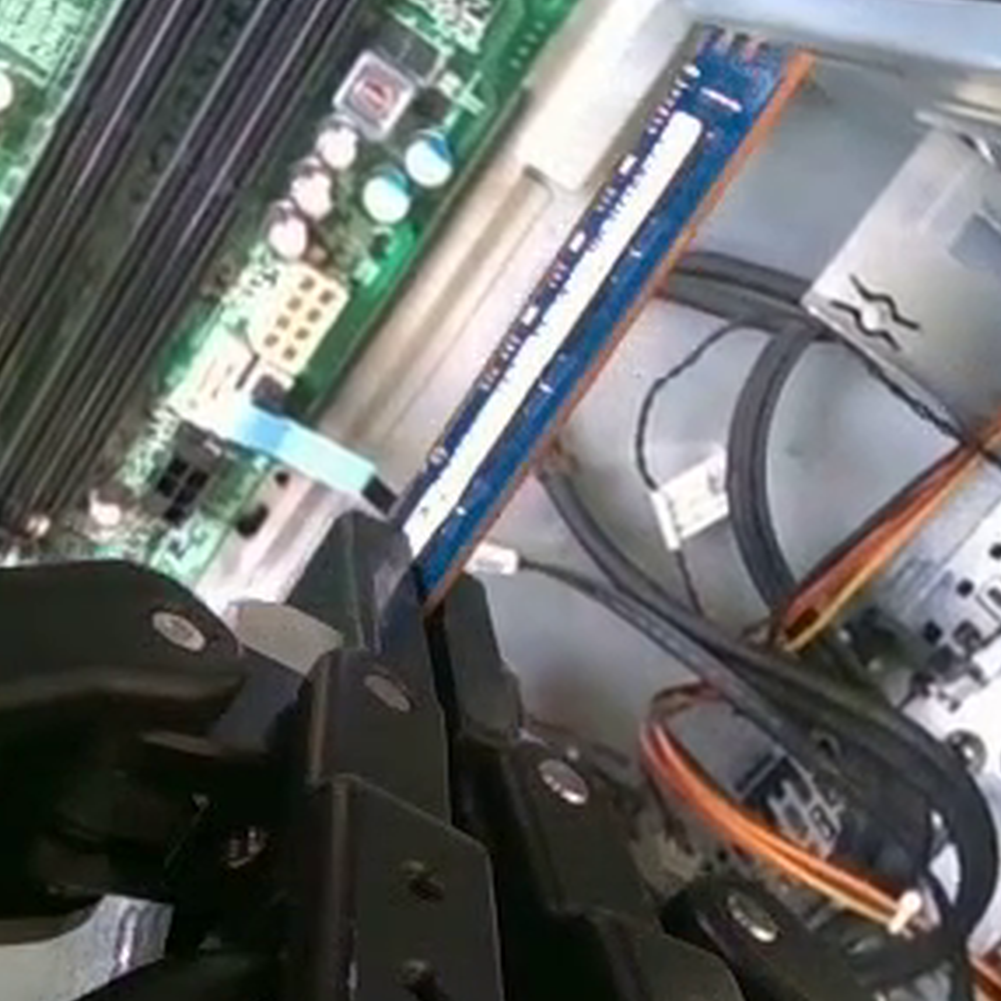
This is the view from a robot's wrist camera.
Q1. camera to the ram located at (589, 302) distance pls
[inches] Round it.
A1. The ram located at (589, 302) sits about 6 inches away.

